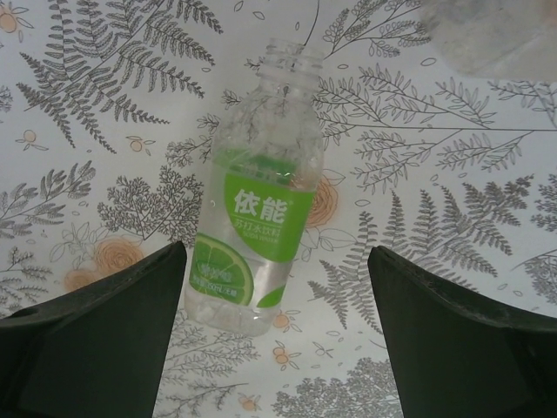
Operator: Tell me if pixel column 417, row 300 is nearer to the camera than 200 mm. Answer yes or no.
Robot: yes
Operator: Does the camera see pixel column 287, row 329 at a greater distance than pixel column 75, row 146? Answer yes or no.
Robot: yes
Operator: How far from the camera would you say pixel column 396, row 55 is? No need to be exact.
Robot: 191 mm
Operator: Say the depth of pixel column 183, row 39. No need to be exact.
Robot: 198 mm
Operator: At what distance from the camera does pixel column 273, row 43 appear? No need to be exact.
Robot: 193 mm
